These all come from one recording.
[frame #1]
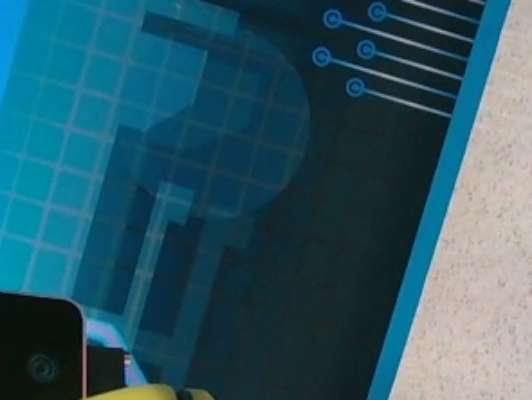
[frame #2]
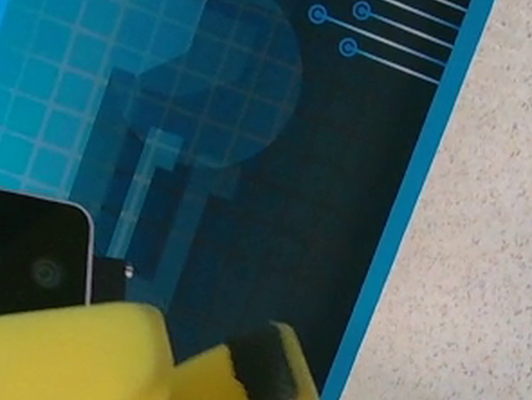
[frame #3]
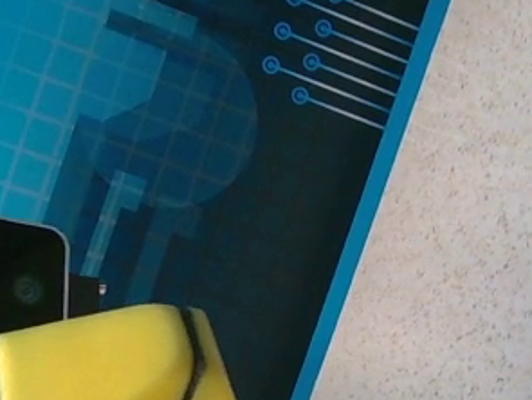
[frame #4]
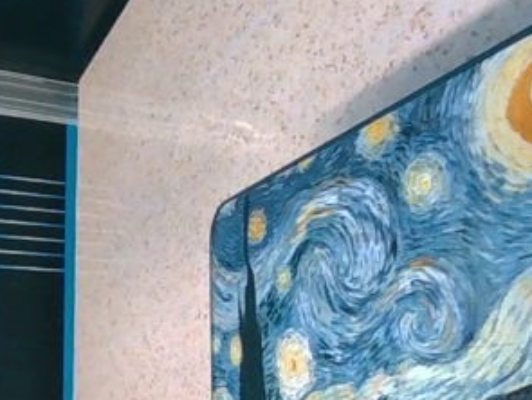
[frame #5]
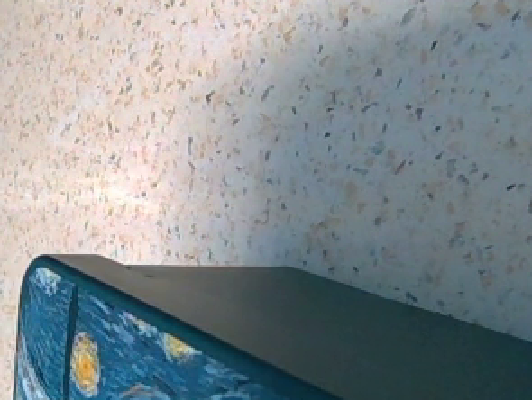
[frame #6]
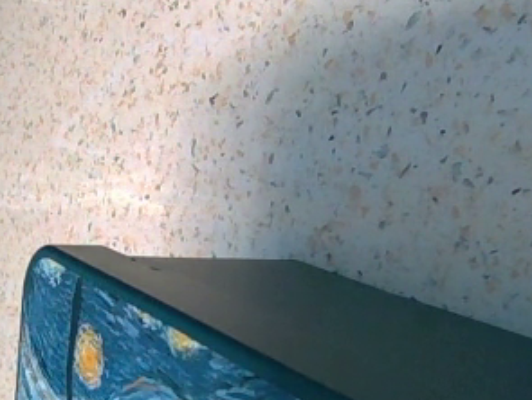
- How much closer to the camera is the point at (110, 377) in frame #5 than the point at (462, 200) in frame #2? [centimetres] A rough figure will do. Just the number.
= 43
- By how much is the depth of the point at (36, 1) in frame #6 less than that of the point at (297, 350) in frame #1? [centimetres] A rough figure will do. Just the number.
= 30
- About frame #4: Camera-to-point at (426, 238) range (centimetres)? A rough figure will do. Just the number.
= 18
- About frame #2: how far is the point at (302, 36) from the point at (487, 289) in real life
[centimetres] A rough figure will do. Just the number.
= 34
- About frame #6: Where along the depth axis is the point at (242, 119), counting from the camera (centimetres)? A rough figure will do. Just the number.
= 23
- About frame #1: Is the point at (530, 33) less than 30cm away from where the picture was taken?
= Nope.
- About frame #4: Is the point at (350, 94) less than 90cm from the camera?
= Yep.
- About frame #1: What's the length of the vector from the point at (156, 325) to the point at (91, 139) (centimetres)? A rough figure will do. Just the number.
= 19
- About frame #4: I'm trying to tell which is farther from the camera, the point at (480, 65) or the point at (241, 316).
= point at (241, 316)
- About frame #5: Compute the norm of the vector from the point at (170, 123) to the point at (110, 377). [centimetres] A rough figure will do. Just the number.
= 15
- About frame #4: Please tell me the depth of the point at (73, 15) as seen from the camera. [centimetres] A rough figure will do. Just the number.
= 74
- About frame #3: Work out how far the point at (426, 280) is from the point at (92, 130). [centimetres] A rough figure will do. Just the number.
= 36
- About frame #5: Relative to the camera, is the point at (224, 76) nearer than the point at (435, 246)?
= Nope.
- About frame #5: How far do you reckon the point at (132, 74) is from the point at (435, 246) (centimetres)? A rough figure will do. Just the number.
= 16
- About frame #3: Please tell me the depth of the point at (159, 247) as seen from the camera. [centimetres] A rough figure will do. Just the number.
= 71
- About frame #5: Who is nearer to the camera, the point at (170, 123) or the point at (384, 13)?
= point at (384, 13)
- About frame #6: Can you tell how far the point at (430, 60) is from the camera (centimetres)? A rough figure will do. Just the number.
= 17
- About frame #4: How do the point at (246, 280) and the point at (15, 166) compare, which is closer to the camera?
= point at (246, 280)
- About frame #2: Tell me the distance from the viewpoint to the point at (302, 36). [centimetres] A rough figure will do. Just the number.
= 71
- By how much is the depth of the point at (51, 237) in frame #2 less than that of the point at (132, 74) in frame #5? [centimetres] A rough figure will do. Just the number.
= 10
